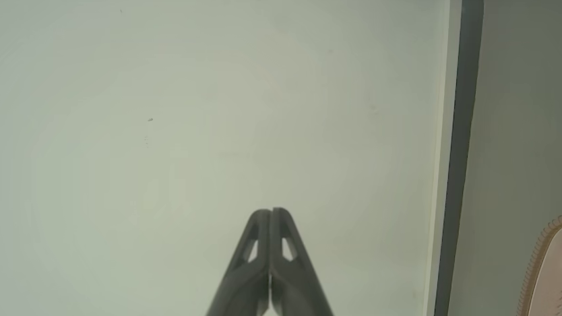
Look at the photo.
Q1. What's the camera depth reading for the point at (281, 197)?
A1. about 62.8 centimeters

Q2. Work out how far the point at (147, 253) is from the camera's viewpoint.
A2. about 61.6 centimeters

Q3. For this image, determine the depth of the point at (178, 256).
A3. about 62.9 centimeters

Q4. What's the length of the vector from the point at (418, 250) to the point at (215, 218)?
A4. about 46.3 centimeters

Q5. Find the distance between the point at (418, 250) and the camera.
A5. about 72.5 centimeters

